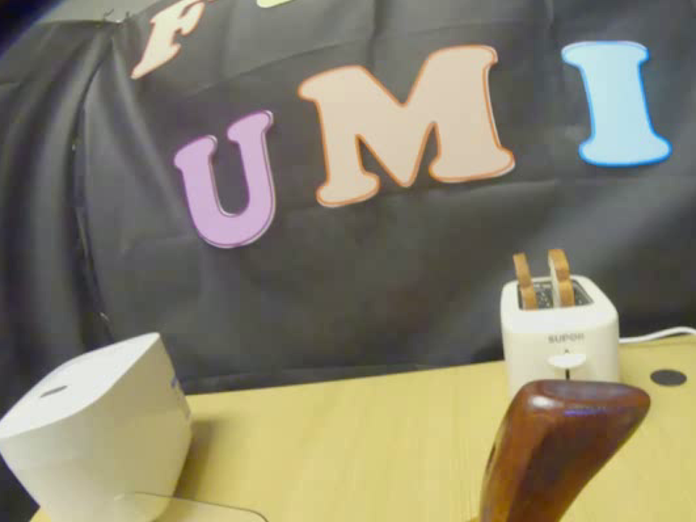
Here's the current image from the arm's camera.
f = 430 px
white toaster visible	Yes.
